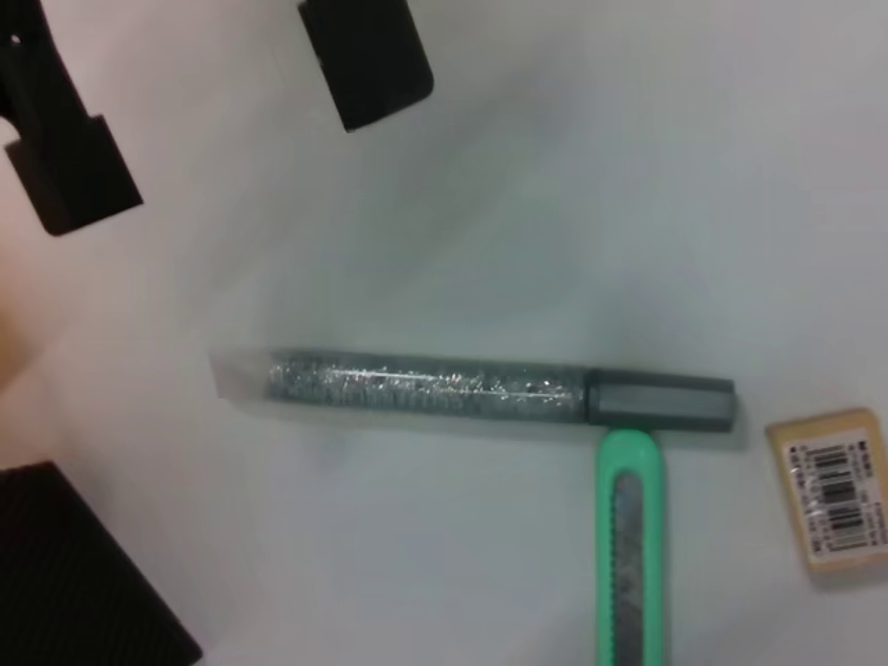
Q: Compared to 1 inch, is the glue @ 472,389 wider? (Y/N)
A: N
Q: What is the real-world size of the glue @ 472,389 at its longest? Roughly is fine. Don't use digits.
A: Five inches
Q: How far does the glue @ 472,389 lie from the point of view of this shot? Roughly is fine. Don't use digits.
A: Eight inches
